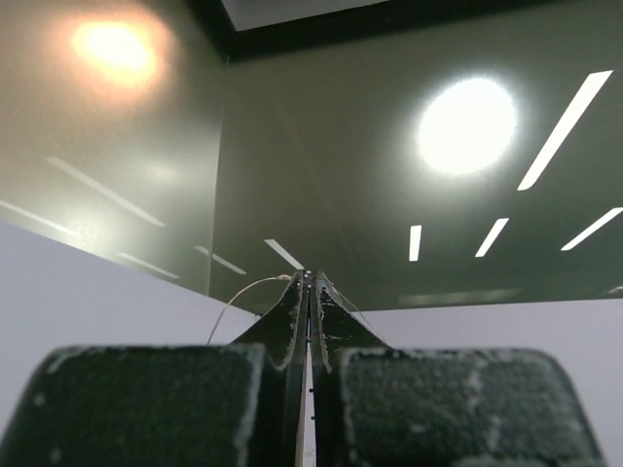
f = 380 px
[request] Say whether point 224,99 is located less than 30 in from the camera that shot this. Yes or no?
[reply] no
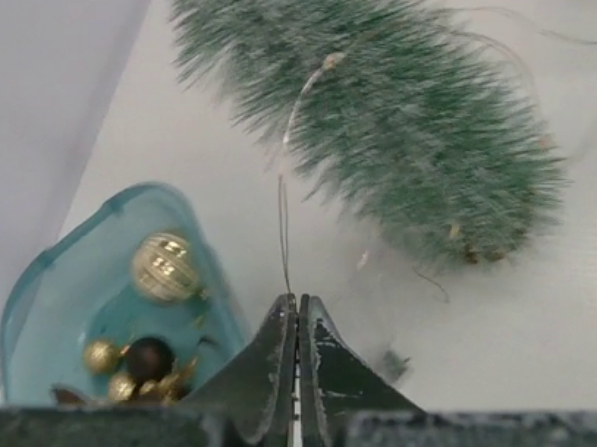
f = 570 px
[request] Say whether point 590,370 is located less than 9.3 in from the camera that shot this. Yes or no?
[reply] no
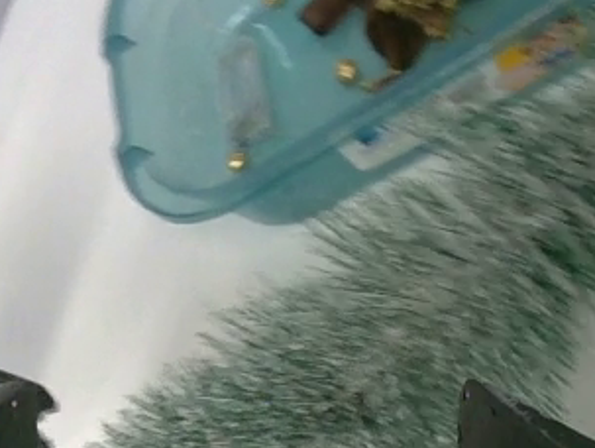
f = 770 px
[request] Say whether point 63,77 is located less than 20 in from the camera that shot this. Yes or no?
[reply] no
